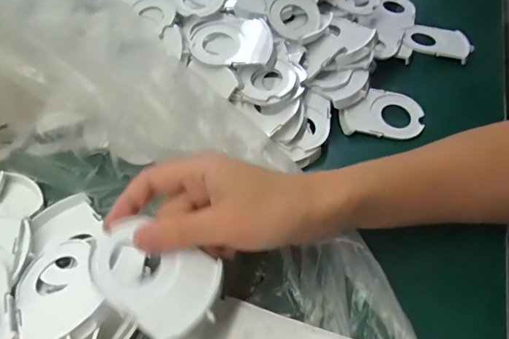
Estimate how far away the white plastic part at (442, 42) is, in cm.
50.1
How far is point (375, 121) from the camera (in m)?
0.404
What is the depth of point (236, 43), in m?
0.399
